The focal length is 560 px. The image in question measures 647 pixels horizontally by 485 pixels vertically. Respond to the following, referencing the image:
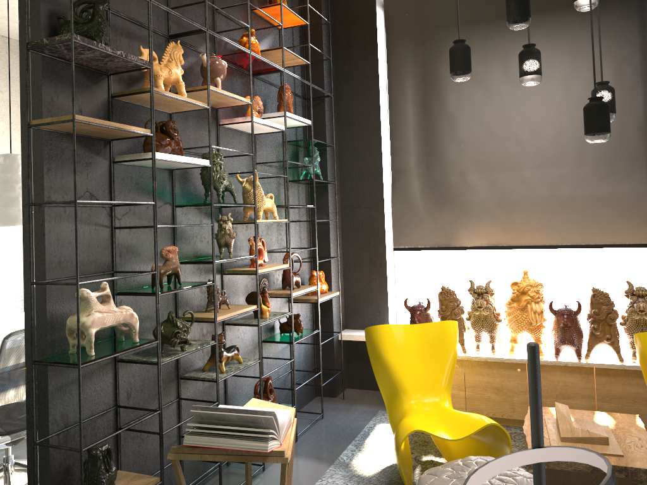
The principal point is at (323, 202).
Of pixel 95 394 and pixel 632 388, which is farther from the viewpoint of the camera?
pixel 632 388

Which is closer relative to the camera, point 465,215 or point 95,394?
point 95,394

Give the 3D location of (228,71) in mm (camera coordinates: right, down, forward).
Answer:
(-672, -921, 3948)

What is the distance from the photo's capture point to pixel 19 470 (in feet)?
7.76

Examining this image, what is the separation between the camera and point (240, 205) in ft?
11.4

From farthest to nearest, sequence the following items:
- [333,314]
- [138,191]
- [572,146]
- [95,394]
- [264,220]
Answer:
[333,314]
[572,146]
[264,220]
[138,191]
[95,394]

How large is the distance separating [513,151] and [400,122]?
1040mm

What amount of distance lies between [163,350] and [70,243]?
0.75 m

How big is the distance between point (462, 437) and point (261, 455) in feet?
4.04

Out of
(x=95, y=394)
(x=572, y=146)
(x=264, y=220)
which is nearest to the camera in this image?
(x=95, y=394)

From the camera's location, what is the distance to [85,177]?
269 centimetres

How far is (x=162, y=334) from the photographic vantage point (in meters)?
2.84

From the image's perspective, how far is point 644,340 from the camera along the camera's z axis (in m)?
3.27

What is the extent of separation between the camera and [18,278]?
2.41 m

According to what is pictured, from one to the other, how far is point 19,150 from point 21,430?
1201 millimetres

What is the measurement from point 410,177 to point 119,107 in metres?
2.89

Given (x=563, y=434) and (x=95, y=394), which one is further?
(x=563, y=434)

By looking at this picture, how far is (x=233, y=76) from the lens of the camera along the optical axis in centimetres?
401

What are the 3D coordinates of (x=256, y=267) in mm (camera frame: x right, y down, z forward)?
(-435, 427, 3644)

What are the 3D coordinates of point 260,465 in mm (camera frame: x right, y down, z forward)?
(-406, 1704, 3609)

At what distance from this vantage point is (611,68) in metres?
4.52

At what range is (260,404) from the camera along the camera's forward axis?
10.1 ft

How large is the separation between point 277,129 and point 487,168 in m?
1.94
